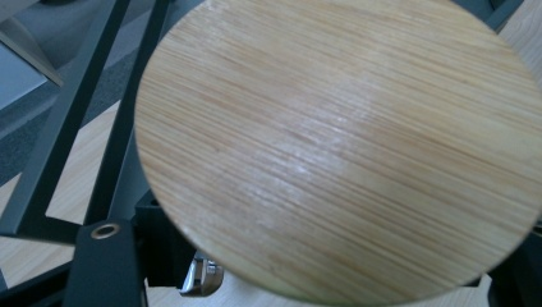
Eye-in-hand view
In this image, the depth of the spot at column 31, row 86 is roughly 1459 millimeters.
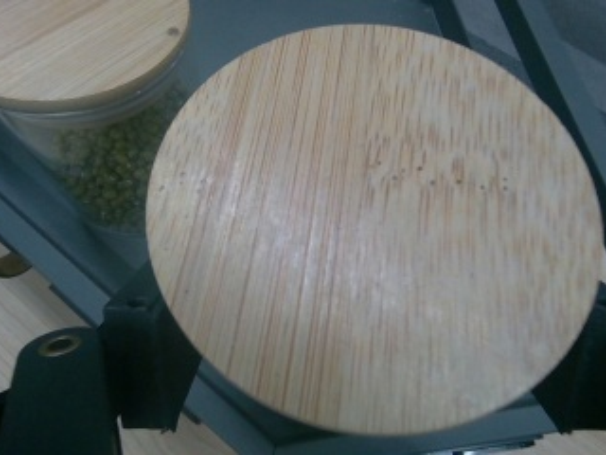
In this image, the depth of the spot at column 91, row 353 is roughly 64 millimeters.
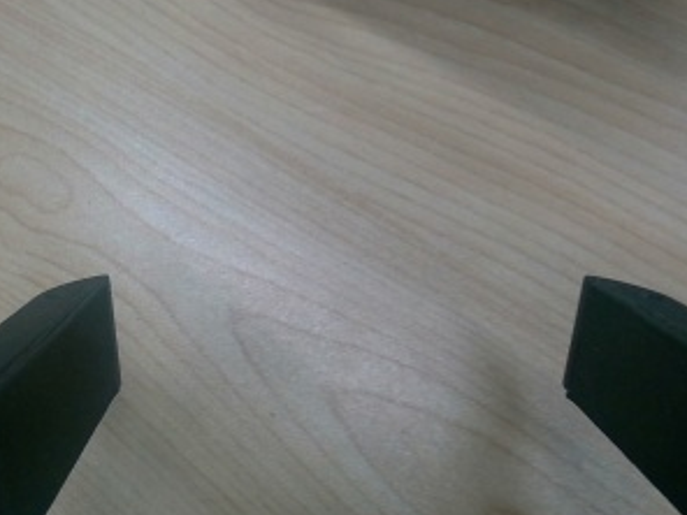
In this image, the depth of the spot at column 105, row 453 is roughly 98 millimeters.
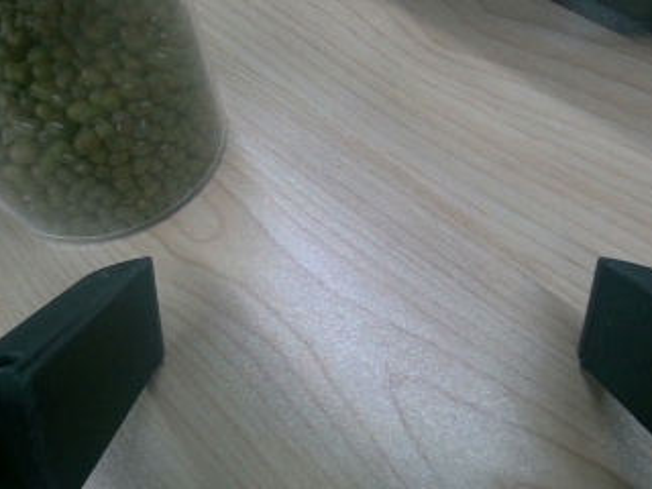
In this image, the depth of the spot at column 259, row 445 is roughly 85 millimeters.
